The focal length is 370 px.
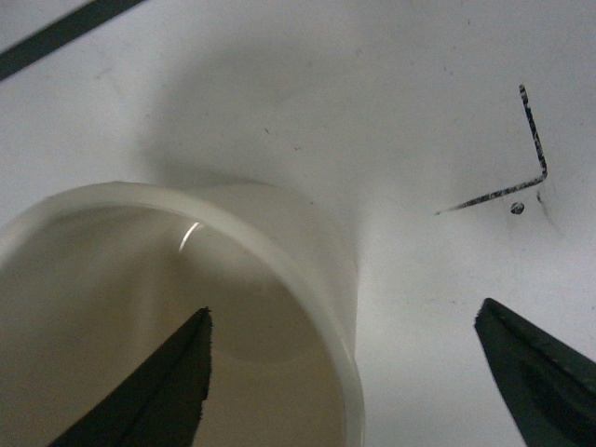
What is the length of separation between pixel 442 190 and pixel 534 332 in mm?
73

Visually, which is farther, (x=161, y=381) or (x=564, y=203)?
(x=564, y=203)

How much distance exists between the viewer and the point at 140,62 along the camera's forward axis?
15.9 cm

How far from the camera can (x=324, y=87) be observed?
0.146 metres

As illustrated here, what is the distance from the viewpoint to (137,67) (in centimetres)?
15.9

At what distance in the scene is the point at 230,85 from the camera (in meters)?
0.153

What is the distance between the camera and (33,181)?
17.9cm

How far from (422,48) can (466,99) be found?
2.5 centimetres

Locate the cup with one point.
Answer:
[280, 242]

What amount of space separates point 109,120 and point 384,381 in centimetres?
16.9

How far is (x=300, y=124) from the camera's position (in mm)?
150

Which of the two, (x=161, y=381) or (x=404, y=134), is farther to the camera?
(x=404, y=134)

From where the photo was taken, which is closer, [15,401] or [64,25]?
[15,401]

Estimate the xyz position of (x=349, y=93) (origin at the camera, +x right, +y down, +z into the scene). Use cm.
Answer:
(2.0, -5.3, 14.5)

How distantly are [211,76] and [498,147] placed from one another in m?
0.117

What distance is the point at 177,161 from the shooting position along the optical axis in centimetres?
16.3

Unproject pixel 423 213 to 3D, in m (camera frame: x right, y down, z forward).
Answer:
(0.050, -0.006, 0.147)

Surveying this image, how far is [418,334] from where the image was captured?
156mm
